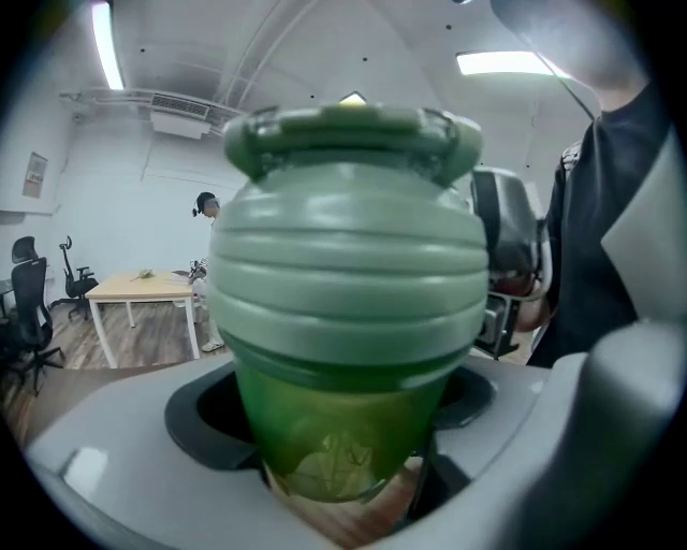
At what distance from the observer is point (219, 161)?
2230 mm

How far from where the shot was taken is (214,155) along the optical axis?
2.122 metres

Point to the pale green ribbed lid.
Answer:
[346,268]

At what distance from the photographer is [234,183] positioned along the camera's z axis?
8.386 ft

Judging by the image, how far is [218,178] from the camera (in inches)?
91.41
